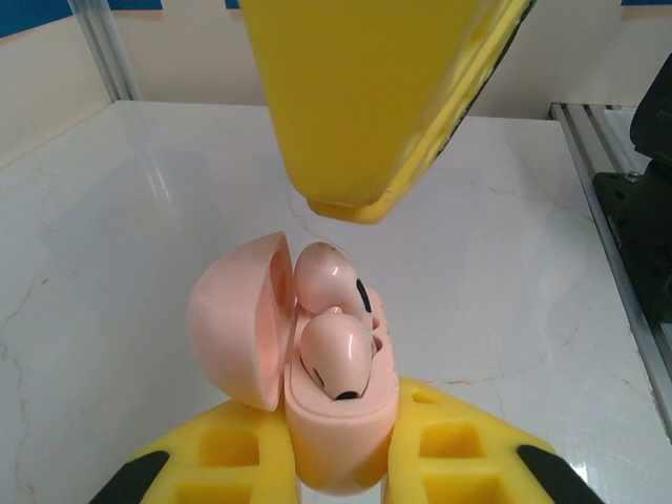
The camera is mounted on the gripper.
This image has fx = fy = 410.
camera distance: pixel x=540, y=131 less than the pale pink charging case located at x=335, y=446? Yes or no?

No

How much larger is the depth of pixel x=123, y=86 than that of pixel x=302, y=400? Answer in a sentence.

It's 26in farther away.

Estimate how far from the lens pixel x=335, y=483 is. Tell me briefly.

3in or so.

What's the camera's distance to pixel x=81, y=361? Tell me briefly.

Estimated at 12in.

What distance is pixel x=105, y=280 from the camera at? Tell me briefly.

Estimated at 14in.

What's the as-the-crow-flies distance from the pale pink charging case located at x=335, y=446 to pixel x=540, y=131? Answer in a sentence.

They're about 22in apart.

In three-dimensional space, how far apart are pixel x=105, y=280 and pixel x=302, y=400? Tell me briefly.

~14in

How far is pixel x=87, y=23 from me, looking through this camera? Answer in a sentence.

It's roughly 26in from the lens.

